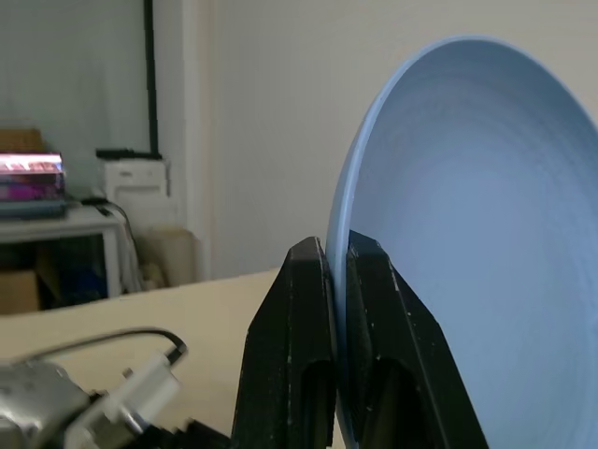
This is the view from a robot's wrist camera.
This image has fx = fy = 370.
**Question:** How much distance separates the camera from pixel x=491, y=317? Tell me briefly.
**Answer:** Looking through the camera, pixel x=491, y=317 is about 5.8 in away.

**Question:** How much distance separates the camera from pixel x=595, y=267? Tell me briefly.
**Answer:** Looking through the camera, pixel x=595, y=267 is about 6.7 in away.

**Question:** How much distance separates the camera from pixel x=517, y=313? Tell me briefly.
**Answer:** Looking through the camera, pixel x=517, y=313 is about 6.1 in away.

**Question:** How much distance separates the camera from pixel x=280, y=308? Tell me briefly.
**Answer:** Looking through the camera, pixel x=280, y=308 is about 2.6 in away.

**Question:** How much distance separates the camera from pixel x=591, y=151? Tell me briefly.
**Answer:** Looking through the camera, pixel x=591, y=151 is about 6.6 in away.

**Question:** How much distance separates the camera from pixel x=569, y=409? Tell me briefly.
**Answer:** Looking through the camera, pixel x=569, y=409 is about 6.0 in away.

